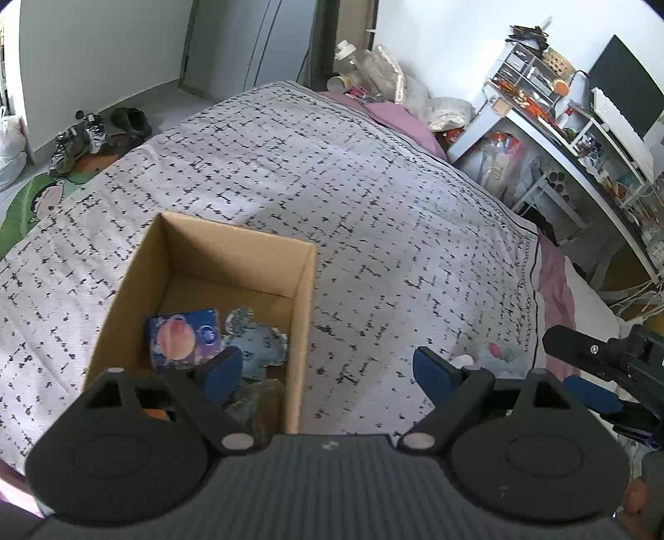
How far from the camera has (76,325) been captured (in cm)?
23.6

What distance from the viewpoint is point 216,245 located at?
10.54 inches

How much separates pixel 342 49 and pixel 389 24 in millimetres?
352

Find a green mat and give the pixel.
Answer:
[28,203]

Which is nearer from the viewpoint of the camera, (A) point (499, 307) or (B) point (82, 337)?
(B) point (82, 337)

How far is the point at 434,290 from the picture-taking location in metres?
0.404

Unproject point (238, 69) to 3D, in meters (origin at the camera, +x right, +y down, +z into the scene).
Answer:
(-0.416, -0.957, 1.145)

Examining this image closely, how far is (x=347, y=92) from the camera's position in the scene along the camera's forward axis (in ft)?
2.604

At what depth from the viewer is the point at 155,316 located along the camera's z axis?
0.879 feet

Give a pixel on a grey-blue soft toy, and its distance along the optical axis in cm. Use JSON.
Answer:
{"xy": [259, 347], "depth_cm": 26.4}

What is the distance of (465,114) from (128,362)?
94.2 centimetres

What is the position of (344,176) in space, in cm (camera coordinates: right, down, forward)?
(2.6, -16.9, 50.1)

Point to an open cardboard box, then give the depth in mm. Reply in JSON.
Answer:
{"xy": [305, 315], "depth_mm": 233}

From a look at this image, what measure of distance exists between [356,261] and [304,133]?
0.296 metres

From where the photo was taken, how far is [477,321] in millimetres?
406

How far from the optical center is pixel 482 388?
0.261 feet

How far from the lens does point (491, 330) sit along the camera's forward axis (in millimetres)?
408

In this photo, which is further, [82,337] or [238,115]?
[238,115]

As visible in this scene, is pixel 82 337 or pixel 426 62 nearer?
pixel 82 337

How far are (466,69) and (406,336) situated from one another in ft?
3.277
